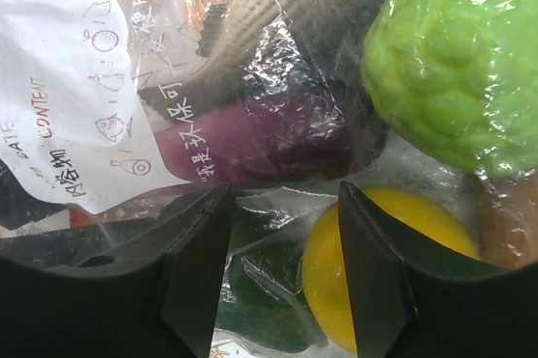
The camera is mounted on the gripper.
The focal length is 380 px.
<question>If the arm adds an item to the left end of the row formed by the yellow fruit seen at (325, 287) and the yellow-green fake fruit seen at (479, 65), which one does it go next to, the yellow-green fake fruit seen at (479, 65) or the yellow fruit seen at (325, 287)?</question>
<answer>The yellow fruit.</answer>
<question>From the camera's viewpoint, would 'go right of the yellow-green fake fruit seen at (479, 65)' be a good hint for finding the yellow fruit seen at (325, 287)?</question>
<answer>No.</answer>
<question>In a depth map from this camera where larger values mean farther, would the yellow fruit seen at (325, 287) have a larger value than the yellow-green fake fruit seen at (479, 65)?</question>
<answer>Yes.</answer>
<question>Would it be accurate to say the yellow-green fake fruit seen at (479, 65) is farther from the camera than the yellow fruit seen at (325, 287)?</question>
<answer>No.</answer>
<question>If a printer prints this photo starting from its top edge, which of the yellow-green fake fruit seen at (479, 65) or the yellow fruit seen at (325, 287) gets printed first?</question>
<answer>The yellow-green fake fruit.</answer>
